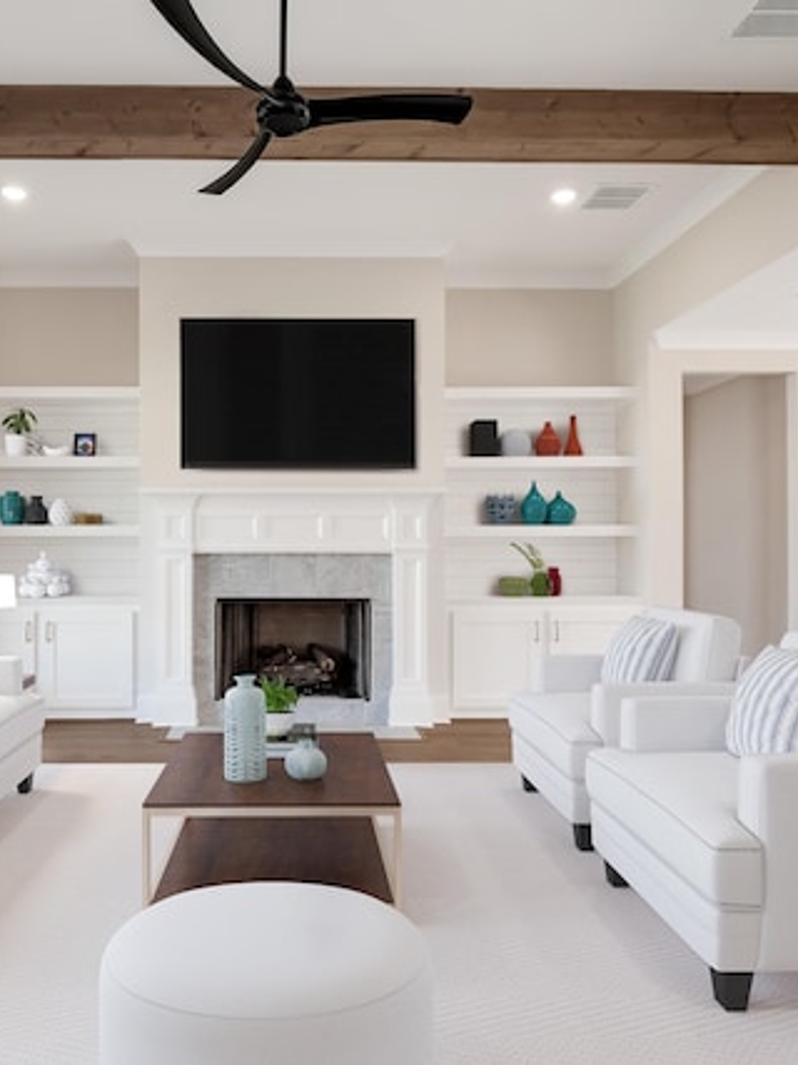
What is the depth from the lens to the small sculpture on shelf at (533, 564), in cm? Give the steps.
Edges: (524, 542), (547, 596)
Real size across the line of sight: about 41.7 cm
Size in the image = sqrt((547 - 524)^2 + (596 - 542)^2) = 59 px
Focal length: about 910 px
Distance = focal length * real size / size in the image = 910 * 41.7 / 59 = 643.2 cm
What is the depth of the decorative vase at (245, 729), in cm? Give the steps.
Edges: (244, 674), (245, 784)
Real size across the line of sight: about 37.3 cm
Size in the image = sqrt((245 - 244)^2 + (784 - 674)^2) = 110 px
Distance = focal length * real size / size in the image = 910 * 37.3 / 110 = 308.6 cm
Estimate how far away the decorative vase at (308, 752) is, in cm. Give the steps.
Edges: (305, 723), (305, 781)
Real size across the line of sight: about 19.8 cm
Size in the image = 781 - 723 = 58 px
Distance = focal length * real size / size in the image = 910 * 19.8 / 58 = 310.7 cm
